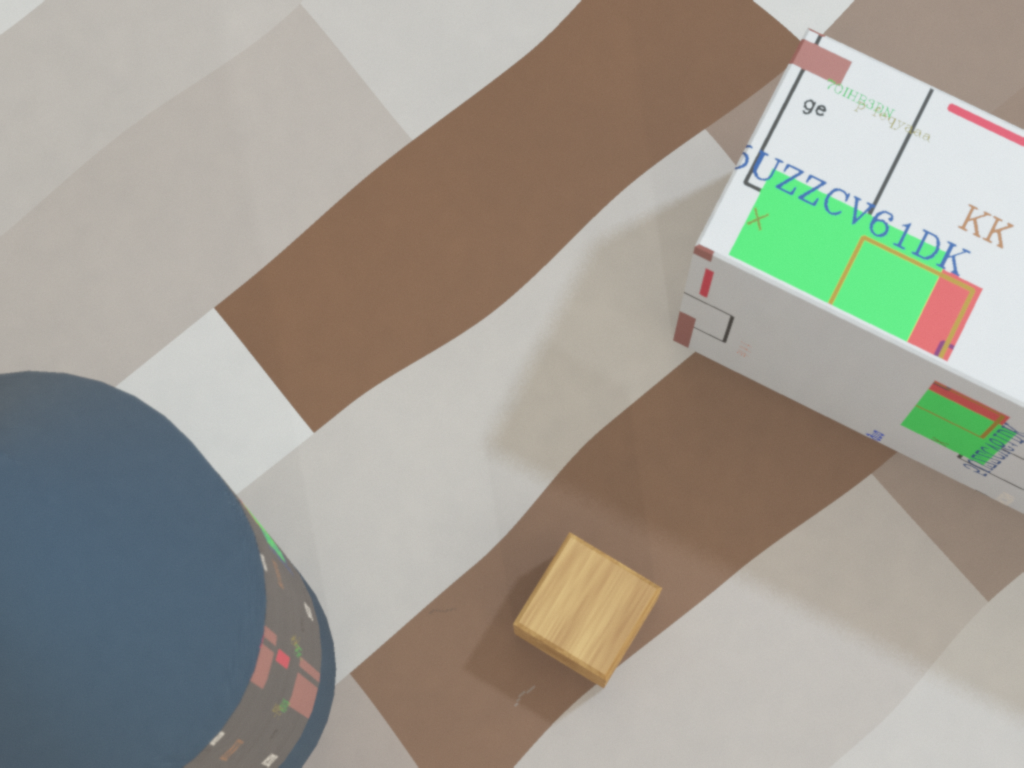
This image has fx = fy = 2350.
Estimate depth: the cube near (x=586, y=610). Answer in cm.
56.8 centimetres
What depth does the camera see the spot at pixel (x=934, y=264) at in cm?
51.4 centimetres
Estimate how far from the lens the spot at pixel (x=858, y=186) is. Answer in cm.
51.8 centimetres
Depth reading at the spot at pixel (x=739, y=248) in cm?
51.6 centimetres
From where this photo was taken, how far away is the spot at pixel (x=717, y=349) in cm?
59.4 centimetres
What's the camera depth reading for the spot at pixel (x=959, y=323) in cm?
51.1 centimetres
